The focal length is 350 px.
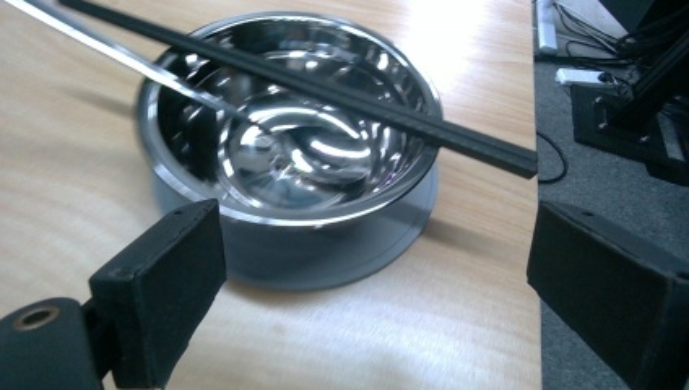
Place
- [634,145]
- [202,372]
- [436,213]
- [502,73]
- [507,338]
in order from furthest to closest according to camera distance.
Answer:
[634,145]
[502,73]
[436,213]
[507,338]
[202,372]

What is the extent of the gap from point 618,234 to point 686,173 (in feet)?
4.670

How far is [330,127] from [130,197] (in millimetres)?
110

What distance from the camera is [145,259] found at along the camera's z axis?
2.51 inches

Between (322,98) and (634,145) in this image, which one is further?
(634,145)

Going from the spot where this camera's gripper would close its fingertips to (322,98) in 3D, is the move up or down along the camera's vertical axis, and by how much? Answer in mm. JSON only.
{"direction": "up", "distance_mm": 53}

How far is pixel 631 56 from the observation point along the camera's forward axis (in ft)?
4.402

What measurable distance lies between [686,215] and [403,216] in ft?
4.161

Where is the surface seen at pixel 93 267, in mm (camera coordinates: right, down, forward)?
(-112, 32, 158)

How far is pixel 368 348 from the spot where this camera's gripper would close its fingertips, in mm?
71

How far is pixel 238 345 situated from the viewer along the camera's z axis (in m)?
0.148

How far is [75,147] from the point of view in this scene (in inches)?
7.55

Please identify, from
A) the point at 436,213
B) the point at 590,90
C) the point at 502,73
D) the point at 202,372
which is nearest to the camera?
the point at 202,372

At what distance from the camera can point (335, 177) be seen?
186 millimetres

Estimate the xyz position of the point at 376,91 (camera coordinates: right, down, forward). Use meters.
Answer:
(0.019, -0.059, 0.200)

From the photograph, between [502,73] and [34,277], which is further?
[502,73]

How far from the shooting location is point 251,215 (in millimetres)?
130

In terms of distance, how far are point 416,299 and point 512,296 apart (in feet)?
0.161

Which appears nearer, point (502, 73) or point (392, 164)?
point (392, 164)

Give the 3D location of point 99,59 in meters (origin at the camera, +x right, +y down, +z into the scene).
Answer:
(-0.161, -0.090, 0.231)

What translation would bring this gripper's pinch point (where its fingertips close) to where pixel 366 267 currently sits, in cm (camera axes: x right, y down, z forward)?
(0.2, 2.6, 5.7)

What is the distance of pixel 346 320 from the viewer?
15.8 centimetres

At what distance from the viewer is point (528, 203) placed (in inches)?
8.08

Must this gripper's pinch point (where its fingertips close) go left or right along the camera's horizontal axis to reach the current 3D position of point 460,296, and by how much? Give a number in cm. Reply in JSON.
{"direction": "right", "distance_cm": 4.8}

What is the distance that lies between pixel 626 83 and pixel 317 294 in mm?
1597

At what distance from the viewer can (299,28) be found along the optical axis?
197 millimetres

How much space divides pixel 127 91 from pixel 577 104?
139.0cm
